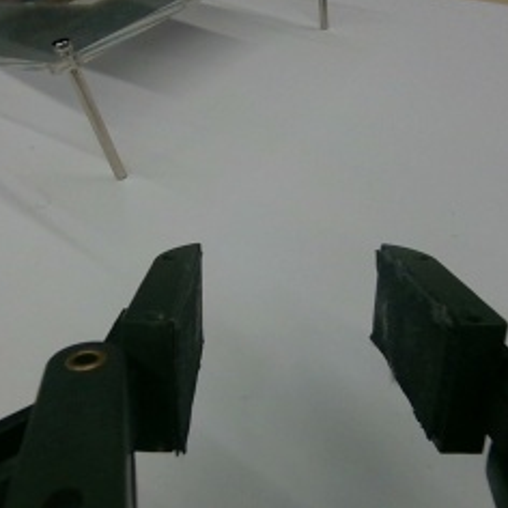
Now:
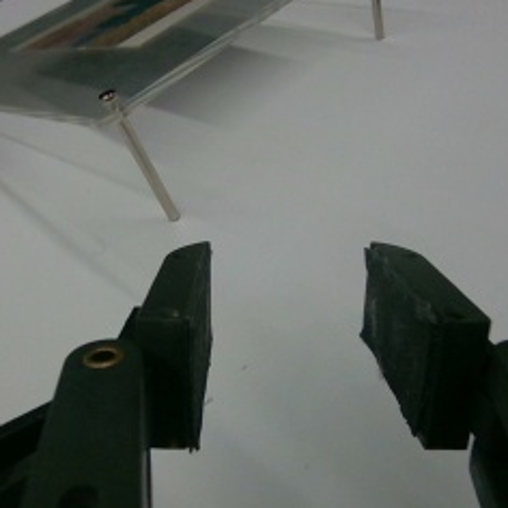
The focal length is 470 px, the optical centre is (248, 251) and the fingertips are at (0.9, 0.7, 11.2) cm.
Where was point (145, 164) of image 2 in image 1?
[95, 119]
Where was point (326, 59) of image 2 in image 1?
[271, 42]
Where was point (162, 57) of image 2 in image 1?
[117, 14]
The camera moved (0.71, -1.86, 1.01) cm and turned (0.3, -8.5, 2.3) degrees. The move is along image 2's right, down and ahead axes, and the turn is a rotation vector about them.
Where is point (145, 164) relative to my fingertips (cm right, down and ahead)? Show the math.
In image 1: (95, 119)
Lens distortion: small
Without the rotation = (95, 119) rotated by (-0.3, 8.5, -2.3) degrees = (164, 131)
Shift in y = 131 - 164 = -33 px
Pixels from centre = 131 - 251 = -120 px
Depth = (focal length * move down - pixels from centre * move ahead) / shift = (470 * (-1.86) - (-120) * 1.01) / (-33) = (-874.2 - (-121.2)) / (-33) = -753 / (-33) = 22.8 cm
Right of the camera = (x - centre x) * depth / focal length = (145 - 248) * 22.8 / 470 = -5.0 cm
Down from the camera = (y - centre y) * depth / focal length = (164 - 251) * 22.8 / 470 = -4.2 cm
From the fingertips = (right, down, depth) - fingertips = (-5.0, -4.2, 22.8) - (0.9, 0.7, 11.2) = (-5.9, -4.9, 11.6) cm
Between the fingers? no
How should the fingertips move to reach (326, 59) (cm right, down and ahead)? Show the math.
In image 1: (271, 42)
Lens distortion: small
Without the rotation = (271, 42) rotated by (-0.3, 8.5, -2.3) degrees = (333, 39)
Shift in y = 39 - 59 = -20 px
Pixels from centre = 39 - 251 = -212 px
Depth = (focal length * move down - pixels from centre * move ahead) / shift = (470 * (-1.86) - (-212) * 1.01) / (-20) = (-874.2 - (-214.12)) / (-20) = -660.08 / (-20) = 33.0 cm
Right of the camera = (x - centre x) * depth / focal length = (326 - 248) * 33.0 / 470 = 5.5 cm
Down from the camera = (y - centre y) * depth / focal length = (59 - 251) * 33.0 / 470 = -13.5 cm
From the fingertips = (right, down, depth) - fingertips = (5.5, -13.5, 33.0) - (0.9, 0.7, 11.2) = (4.6, -14.2, 21.8) cm
Between the fingers? no
